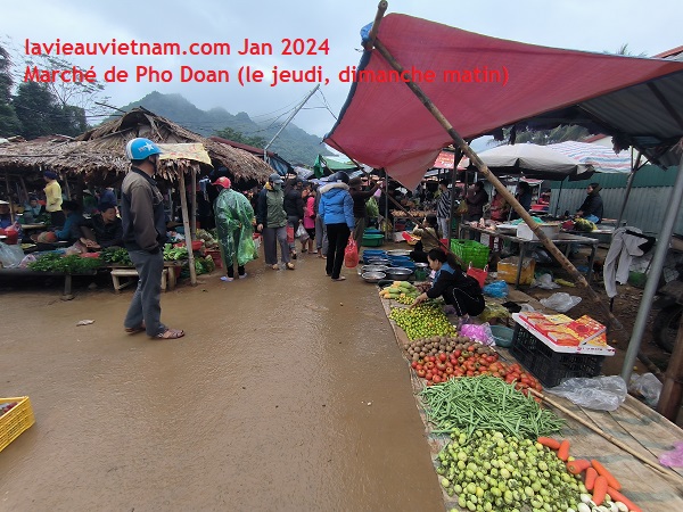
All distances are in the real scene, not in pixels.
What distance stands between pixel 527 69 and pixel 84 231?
25.3 feet

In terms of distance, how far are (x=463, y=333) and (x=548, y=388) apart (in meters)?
1.09

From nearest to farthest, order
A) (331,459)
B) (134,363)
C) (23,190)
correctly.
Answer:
(331,459) < (134,363) < (23,190)

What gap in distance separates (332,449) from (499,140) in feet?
16.5

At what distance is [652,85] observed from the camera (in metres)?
2.86

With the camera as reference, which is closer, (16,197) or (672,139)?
(672,139)

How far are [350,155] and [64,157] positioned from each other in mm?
5533

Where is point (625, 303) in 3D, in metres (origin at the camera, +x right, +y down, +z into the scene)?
(4.98, 0.83, 5.71)

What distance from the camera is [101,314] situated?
489cm

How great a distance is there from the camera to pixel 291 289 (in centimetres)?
607

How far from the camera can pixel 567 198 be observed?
14.5 meters

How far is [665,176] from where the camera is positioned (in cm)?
896

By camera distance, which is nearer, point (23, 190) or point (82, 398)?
point (82, 398)

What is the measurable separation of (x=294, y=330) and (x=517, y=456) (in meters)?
2.89

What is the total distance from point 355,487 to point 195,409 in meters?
1.54

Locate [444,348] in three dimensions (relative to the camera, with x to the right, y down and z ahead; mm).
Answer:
(1093, 984, 3455)

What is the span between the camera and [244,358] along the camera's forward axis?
3.63 meters

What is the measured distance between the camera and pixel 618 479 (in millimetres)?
2039

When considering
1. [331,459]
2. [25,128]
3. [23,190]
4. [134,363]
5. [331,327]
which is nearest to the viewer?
[331,459]

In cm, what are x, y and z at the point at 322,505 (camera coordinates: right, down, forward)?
(-11, 150, 196)

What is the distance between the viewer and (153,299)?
12.8 ft

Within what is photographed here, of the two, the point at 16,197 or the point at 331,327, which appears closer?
the point at 331,327

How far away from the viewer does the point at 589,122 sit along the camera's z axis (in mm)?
4230
